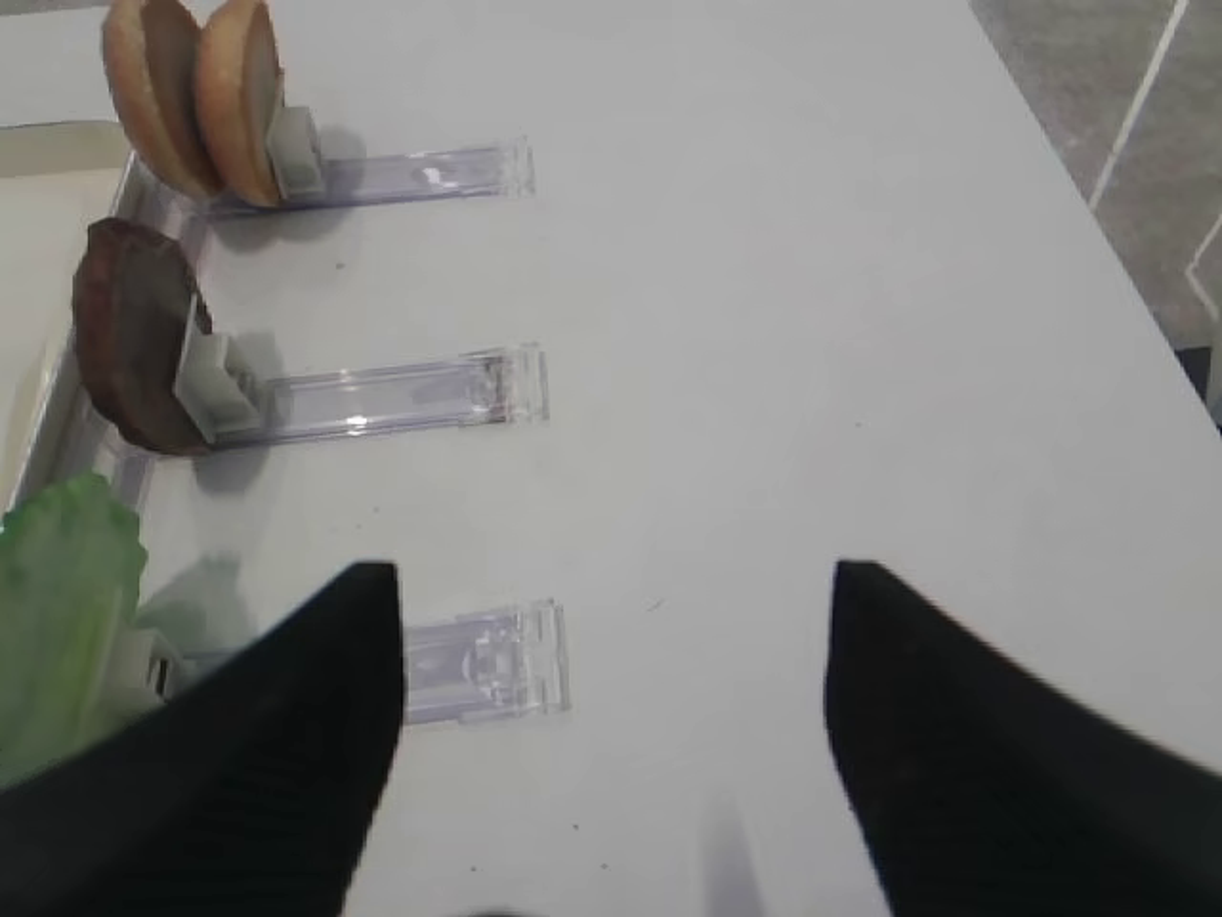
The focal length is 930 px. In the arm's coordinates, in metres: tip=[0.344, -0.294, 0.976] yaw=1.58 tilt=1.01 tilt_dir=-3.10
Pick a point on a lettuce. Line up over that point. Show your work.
Lettuce: at (67, 612)
Spot straight below the gripper: (648, 904)
Gap right in the picture ≈ -0.168 m
Gap up in the picture ≈ 0.070 m
Picture right, in the arm's axes = (cos(yaw), sin(yaw)) = (cos(1.58), sin(1.58)) = (-0.009, 1.000)
Picture up, in the arm's axes = (-sin(yaw), cos(yaw)) = (-1.000, -0.009)
Move = gap right × picture right + gap up × picture up = -0.168 × (-0.009, 1.000) + 0.070 × (-1.000, -0.009) = (-0.068, -0.169) m
Target = tip + move = (0.344, -0.294) + (-0.068, -0.169) = (0.276, -0.463) m
Length of the move = √((-0.068)² + (-0.169)²) = 0.182 m
Lined up before the move (within 0.02 m)? 0.182 ≥ 0.02, so no
